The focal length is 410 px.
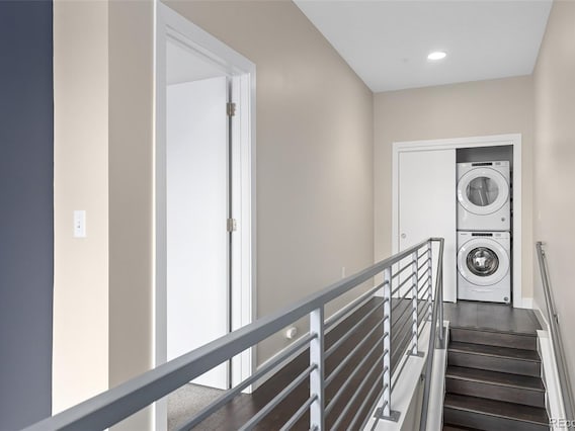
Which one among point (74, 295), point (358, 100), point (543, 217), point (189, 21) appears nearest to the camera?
point (74, 295)

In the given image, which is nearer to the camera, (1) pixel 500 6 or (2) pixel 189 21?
(2) pixel 189 21

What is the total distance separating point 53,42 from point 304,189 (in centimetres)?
208

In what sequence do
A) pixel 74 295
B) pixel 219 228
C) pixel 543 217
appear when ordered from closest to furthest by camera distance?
pixel 74 295 → pixel 219 228 → pixel 543 217

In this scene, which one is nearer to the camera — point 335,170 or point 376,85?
point 335,170

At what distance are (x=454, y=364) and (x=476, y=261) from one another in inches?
65.4

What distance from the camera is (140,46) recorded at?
5.78 feet

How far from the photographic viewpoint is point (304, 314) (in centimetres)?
106

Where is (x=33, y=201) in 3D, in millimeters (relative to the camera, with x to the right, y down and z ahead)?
(-1031, -55, 1668)

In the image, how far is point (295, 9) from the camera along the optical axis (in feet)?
10.5

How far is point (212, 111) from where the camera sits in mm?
2648

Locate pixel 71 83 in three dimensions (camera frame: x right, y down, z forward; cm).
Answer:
(-90, -55, 171)

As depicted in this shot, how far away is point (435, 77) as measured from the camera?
4866mm

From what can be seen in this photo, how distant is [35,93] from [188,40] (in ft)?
2.43

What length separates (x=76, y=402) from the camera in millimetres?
1688

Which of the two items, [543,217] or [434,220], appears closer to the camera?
[543,217]

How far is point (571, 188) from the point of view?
2464 mm

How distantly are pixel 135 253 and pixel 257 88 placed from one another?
1427 mm

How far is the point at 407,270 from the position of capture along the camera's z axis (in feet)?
17.6

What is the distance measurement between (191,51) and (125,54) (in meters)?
0.51

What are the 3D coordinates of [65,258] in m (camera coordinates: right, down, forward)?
(-0.93, 0.18, 1.71)

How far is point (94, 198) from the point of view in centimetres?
164

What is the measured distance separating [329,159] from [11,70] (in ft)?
9.23
